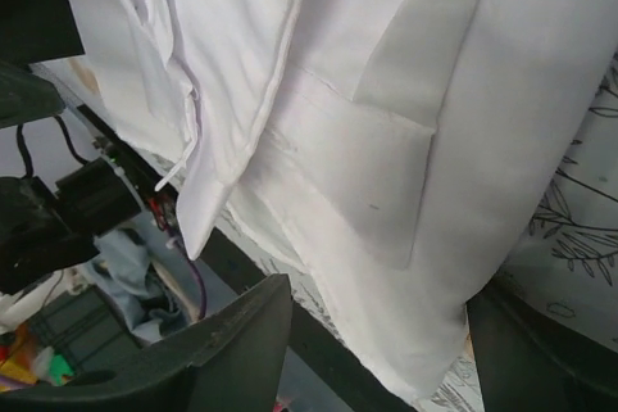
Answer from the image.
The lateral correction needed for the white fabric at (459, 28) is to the right.
